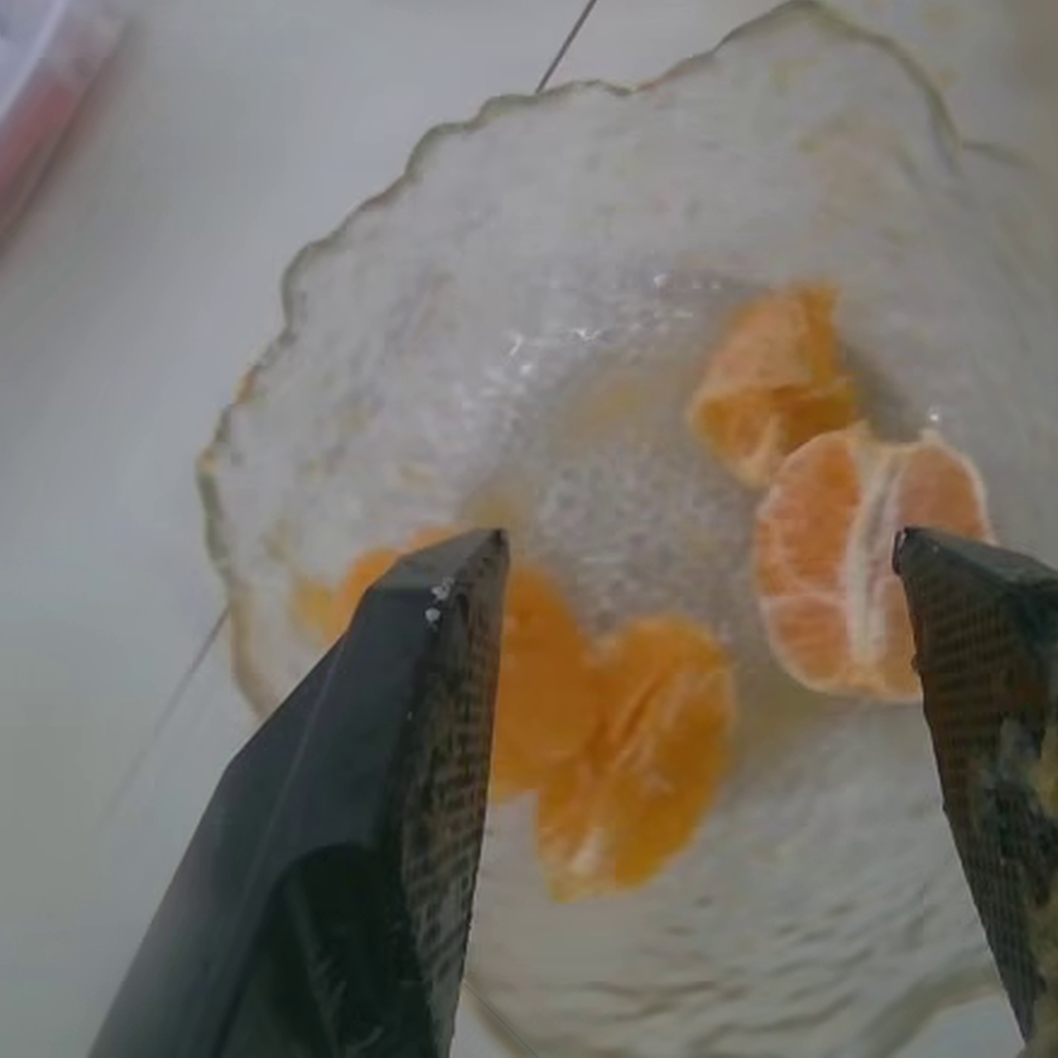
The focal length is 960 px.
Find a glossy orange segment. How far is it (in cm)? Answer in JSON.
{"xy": [628, 804], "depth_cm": 18.5}
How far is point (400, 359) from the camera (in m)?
0.238
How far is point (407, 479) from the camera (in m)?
0.236
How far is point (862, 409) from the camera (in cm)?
21.5
